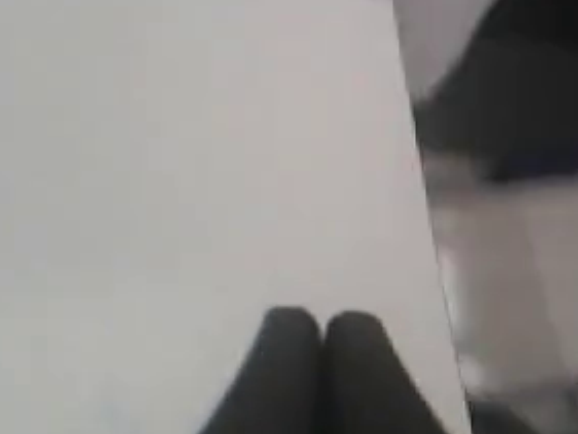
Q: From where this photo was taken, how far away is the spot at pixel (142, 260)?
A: about 24.0 inches
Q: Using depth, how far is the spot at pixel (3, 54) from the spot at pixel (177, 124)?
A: about 4.9 inches
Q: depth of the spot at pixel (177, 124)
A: about 26.7 inches
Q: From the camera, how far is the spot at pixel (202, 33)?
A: about 29.0 inches
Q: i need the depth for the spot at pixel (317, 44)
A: about 30.0 inches
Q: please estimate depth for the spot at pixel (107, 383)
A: about 22.0 inches
